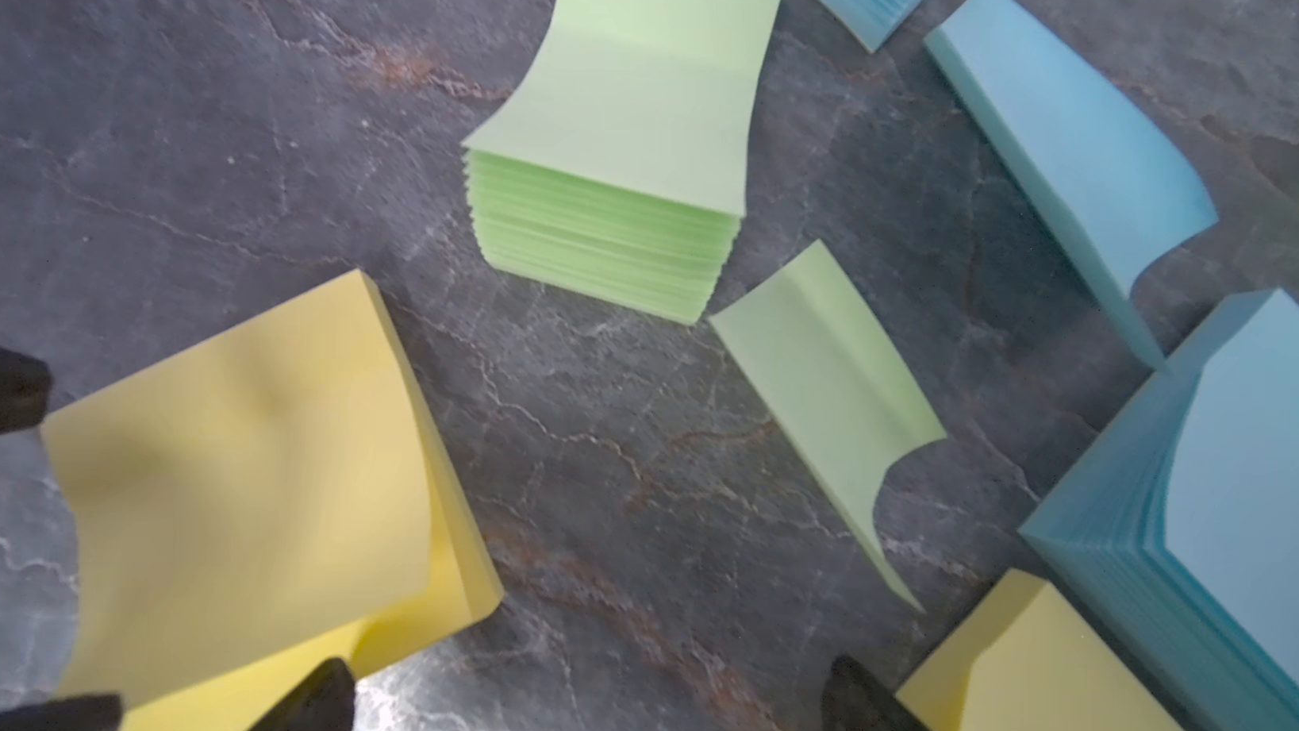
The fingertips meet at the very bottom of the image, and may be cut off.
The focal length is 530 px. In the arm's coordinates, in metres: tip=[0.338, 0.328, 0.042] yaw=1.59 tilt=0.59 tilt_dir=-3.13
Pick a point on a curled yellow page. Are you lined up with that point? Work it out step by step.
Curled yellow page: at (1020, 692)
Where the gripper would land: (585, 640)
Error right in the image ≈ 0.090 m
Error up in the image ≈ -0.006 m
Image right, in the arm's axes = (cos(yaw), sin(yaw)) = (cos(1.59), sin(1.59)) = (-0.019, 1.000)
Image up, in the arm's axes = (-sin(yaw), cos(yaw)) = (-1.000, -0.019)
Move = error right × image right + error up × image up = 0.090 × (-0.019, 1.000) + (-0.006) × (-1.000, -0.019) = (0.004, 0.090) m
New position = tip + move = (0.338, 0.328) + (0.004, 0.090) = (0.342, 0.418) m
Distance to move = √(0.004² + 0.090²) = 0.090 m
Lined up (within 0.02 m)? 0.090 ≥ 0.02, so no
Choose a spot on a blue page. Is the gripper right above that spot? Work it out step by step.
Blue page: at (1116, 193)
Where the gripper would land: (585, 640)
Error right in the image ≈ 0.124 m
Error up in the image ≈ 0.098 m
Image right, in the arm's axes = (cos(yaw), sin(yaw)) = (cos(1.59), sin(1.59)) = (-0.019, 1.000)
Image up, in the arm's axes = (-sin(yaw), cos(yaw)) = (-1.000, -0.019)
Move = error right × image right + error up × image up = 0.124 × (-0.019, 1.000) + 0.098 × (-1.000, -0.019) = (-0.100, 0.122) m
New position = tip + move = (0.338, 0.328) + (-0.100, 0.122) = (0.238, 0.450) m
Distance to move = √((-0.100)² + 0.122²) = 0.158 m
Lined up (within 0.02 m)? 0.158 ≥ 0.02, so no
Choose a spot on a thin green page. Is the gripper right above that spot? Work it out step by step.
Thin green page: at (809, 345)
Where the gripper would land: (585, 640)
Error right in the image ≈ 0.053 m
Error up in the image ≈ 0.064 m
Image right, in the arm's axes = (cos(yaw), sin(yaw)) = (cos(1.59), sin(1.59)) = (-0.019, 1.000)
Image up, in the arm's axes = (-sin(yaw), cos(yaw)) = (-1.000, -0.019)
Move = error right × image right + error up × image up = 0.053 × (-0.019, 1.000) + 0.064 × (-1.000, -0.019) = (-0.065, 0.052) m
New position = tip + move = (0.338, 0.328) + (-0.065, 0.052) = (0.273, 0.380) m
Distance to move = √((-0.065)² + 0.052²) = 0.083 m
Lined up (within 0.02 m)? 0.083 ≥ 0.02, so no
